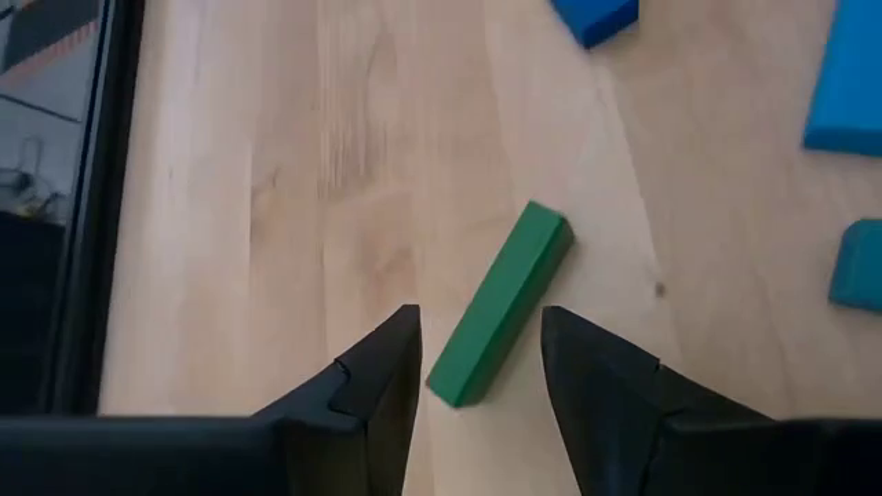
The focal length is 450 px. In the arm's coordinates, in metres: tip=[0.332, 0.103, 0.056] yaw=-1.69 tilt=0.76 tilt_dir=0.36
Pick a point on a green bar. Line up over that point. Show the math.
Green bar: pixel (502, 303)
Spot straight below the gripper: (542, 351)
Offset right in the image ≈ -0.007 m
Offset up in the image ≈ 0.014 m
Image right, in the arm's axes = (cos(yaw), sin(yaw)) = (cos(-1.69), sin(-1.69)) = (-0.119, -0.993)
Image up, in the arm's axes = (-sin(yaw), cos(yaw)) = (0.993, -0.119)
Move = offset right × image right + offset up × image up = -0.007 × (-0.119, -0.993) + 0.014 × (0.993, -0.119) = (0.015, 0.005) m
New position = tip + move = (0.332, 0.103) + (0.015, 0.005) = (0.347, 0.108) m
Length of the move = √(0.015² + 0.005²) = 0.016 m
Already lined up (within 0.02 m)? 0.016 < 0.02, so yes
